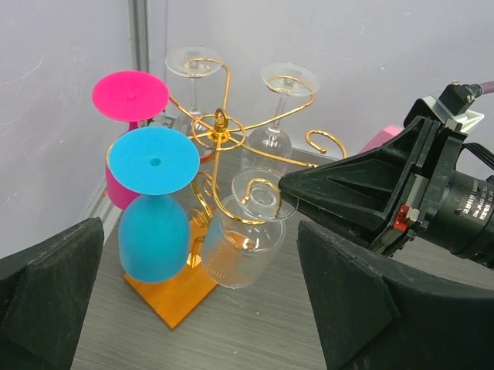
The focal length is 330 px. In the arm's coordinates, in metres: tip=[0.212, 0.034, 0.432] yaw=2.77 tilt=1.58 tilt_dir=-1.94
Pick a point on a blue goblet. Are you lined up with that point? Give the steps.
Blue goblet: pixel (153, 153)
Where the gripper would land, going straight down: below the picture
Gap right in the picture: about -0.033 m
Gap up in the picture: about 0.119 m
Picture right, in the arm's axes = (cos(yaw), sin(yaw)) = (cos(2.77), sin(2.77)) = (-0.932, 0.363)
Picture up, in the arm's axes = (-sin(yaw), cos(yaw)) = (-0.363, -0.932)
Move = gap right * picture right + gap up * picture up = -0.033 * (-0.932, 0.363) + 0.119 * (-0.363, -0.932) = (-0.012, -0.123) m
Target = tip + move = (0.212, 0.034) + (-0.012, -0.123) = (0.200, -0.089) m
Distance to move = sqrt((-0.012)^2 + (-0.123)^2) = 0.124 m
Lined up (within 0.02 m)? 0.124 >= 0.02, so no
